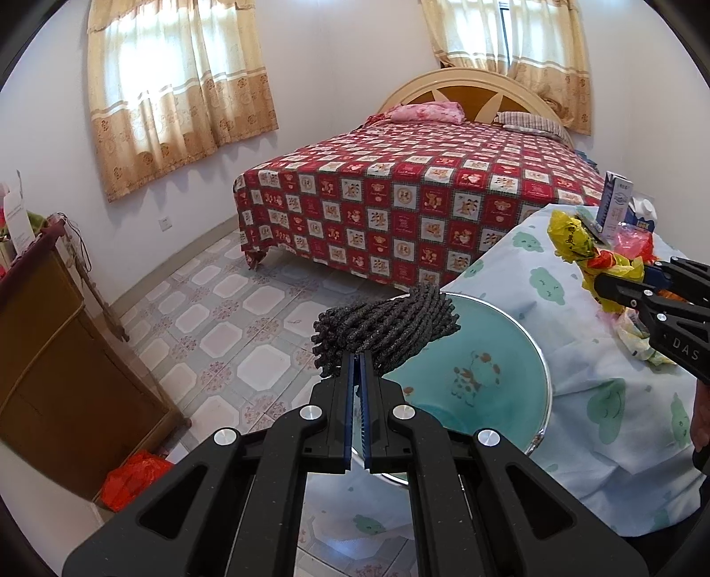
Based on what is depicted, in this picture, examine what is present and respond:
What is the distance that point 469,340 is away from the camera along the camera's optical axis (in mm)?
326

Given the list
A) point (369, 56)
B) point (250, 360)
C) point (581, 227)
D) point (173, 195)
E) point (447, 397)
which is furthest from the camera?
point (369, 56)

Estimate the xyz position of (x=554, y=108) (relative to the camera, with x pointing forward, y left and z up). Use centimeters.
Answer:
(150.7, -175.8, 161.6)

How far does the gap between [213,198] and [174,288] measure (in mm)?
775

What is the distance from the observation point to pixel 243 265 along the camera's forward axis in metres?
1.608

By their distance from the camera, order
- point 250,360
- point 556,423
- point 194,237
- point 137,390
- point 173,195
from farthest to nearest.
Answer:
1. point 194,237
2. point 173,195
3. point 250,360
4. point 137,390
5. point 556,423

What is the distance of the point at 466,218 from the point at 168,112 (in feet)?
6.160

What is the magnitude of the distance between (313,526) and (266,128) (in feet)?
8.287

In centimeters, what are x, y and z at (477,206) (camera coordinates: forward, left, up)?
(68.2, -33.8, 23.7)

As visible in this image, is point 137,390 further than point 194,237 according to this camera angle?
No

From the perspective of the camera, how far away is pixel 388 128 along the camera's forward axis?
1715 millimetres

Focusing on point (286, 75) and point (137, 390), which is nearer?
point (137, 390)

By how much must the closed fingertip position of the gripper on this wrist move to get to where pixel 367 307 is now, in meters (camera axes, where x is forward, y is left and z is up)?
(0.001, -0.006, 0.027)

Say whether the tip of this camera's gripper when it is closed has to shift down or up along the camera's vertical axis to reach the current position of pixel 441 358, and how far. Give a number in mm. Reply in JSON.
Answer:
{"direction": "down", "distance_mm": 57}

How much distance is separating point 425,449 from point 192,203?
2.157m

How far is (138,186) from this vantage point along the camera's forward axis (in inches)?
48.32

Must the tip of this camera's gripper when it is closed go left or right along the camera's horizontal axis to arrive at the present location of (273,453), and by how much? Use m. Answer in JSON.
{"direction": "left", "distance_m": 0.021}

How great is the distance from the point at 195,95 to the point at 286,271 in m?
1.463

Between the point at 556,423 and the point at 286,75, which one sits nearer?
the point at 556,423

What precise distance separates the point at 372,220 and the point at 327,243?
26.2cm

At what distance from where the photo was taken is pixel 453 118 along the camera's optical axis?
5.785ft

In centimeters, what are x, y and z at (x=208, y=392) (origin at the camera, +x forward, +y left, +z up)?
(91.9, 57.9, -39.4)

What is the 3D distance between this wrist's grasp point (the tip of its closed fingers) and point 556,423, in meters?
0.231

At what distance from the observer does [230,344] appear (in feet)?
3.647

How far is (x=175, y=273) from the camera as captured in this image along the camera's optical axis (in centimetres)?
168.6

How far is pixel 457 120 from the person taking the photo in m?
1.759

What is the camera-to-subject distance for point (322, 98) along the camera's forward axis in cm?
238.3
